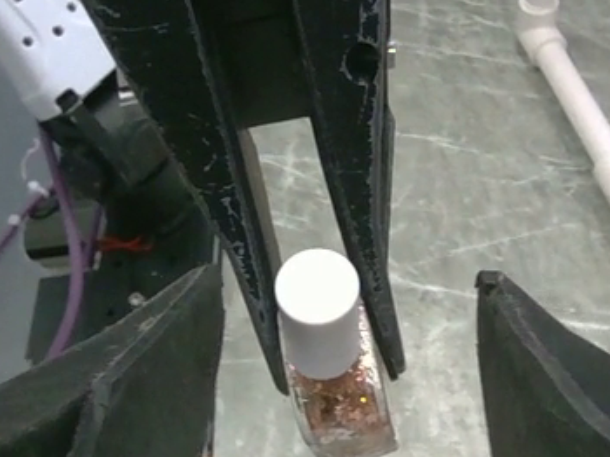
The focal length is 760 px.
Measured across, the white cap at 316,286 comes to 0.015 meters.
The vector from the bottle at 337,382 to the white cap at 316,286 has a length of 0.037 meters.
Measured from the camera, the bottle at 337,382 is 0.167 meters away.
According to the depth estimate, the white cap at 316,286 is 0.139 meters from the camera.
